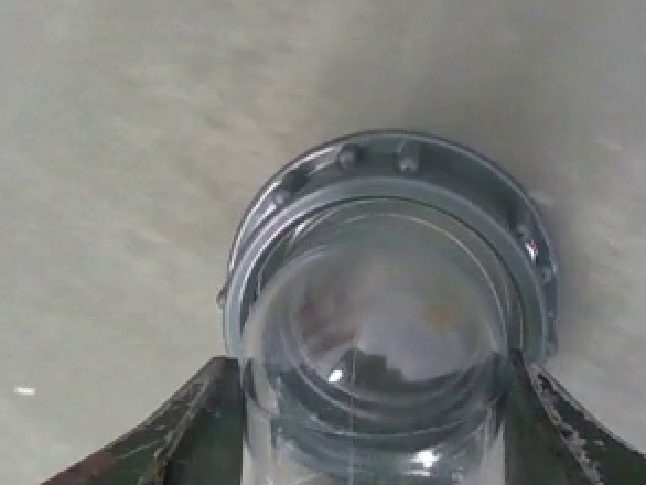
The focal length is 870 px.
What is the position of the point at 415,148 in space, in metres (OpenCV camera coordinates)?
(0.018, -0.018, 0.166)

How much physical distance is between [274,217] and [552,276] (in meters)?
0.056

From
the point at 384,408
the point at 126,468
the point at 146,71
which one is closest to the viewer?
the point at 126,468

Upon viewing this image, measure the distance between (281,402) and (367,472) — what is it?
2.0cm

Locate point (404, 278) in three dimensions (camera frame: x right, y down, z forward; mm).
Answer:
(15, 7, 157)

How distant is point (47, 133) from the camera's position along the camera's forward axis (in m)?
0.180

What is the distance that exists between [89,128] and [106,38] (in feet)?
0.061

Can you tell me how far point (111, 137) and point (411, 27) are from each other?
6.4cm

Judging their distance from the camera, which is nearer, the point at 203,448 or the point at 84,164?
the point at 203,448

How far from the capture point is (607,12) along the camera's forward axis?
15.7cm

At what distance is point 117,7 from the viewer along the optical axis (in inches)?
6.71

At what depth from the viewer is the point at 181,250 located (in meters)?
0.184

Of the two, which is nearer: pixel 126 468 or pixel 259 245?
pixel 126 468

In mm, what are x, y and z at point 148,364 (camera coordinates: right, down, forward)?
(-38, 27, 194)

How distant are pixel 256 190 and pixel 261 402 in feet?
0.144

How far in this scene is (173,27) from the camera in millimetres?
170

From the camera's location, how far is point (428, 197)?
16.2 centimetres

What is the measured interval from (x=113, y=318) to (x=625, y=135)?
0.113 metres

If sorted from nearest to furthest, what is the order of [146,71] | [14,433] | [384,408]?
1. [384,408]
2. [146,71]
3. [14,433]

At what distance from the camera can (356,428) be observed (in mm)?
154

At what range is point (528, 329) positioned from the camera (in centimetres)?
16.7

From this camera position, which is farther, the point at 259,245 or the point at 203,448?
the point at 259,245

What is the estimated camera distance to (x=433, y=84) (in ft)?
0.543
